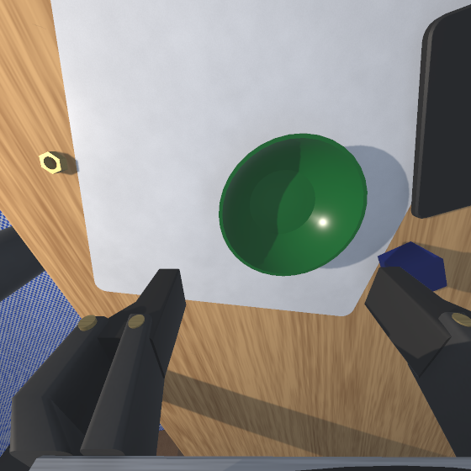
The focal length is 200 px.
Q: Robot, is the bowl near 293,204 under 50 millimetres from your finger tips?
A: No
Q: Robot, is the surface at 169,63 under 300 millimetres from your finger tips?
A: Yes
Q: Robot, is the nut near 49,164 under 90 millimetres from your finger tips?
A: No
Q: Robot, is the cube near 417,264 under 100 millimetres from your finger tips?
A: No
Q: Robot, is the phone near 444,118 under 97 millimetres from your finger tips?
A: No
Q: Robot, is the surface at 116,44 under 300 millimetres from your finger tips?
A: Yes
